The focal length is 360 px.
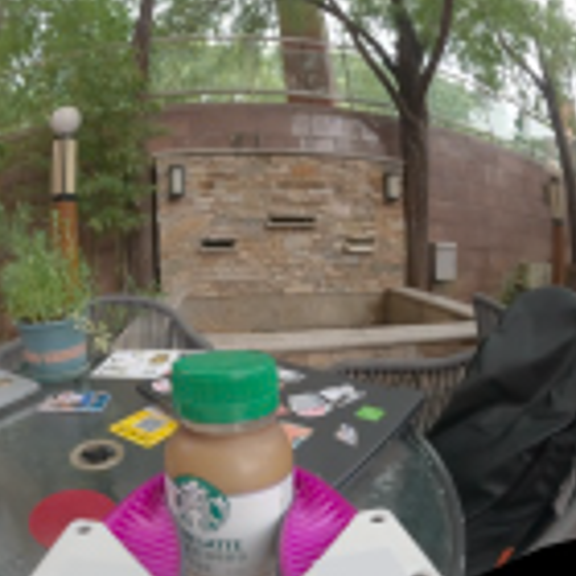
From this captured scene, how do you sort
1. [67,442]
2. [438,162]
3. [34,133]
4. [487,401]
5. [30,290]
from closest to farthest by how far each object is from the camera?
[67,442] → [487,401] → [30,290] → [34,133] → [438,162]

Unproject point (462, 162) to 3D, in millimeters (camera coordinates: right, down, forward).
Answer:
(2344, -1663, 4097)

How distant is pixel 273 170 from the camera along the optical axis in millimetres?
3411

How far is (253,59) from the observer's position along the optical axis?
11.213 feet

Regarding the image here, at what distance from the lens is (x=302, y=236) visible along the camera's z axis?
140.31 inches

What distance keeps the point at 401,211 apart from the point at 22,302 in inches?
149.56

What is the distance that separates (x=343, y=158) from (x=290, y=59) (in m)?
1.355

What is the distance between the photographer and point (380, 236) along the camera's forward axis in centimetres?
376.3

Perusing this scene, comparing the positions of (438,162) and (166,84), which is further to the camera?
(438,162)

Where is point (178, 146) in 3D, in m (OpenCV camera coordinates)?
(-1.033, -1.451, 3.304)

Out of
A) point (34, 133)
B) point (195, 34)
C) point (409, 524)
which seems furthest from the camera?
point (195, 34)

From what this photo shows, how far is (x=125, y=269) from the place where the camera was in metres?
3.073

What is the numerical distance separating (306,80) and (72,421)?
4.108 metres

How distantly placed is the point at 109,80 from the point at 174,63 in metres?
1.146

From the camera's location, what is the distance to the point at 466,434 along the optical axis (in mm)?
470

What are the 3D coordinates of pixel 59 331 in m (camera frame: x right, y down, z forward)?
(-0.380, 0.067, 0.515)

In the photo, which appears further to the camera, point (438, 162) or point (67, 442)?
point (438, 162)

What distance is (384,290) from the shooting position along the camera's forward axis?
12.603 feet

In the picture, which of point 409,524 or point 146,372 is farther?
point 146,372

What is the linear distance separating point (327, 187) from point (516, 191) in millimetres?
3197

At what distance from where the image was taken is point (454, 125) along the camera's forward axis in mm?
3999

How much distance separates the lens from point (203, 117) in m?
3.334

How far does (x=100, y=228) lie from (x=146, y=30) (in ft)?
7.429
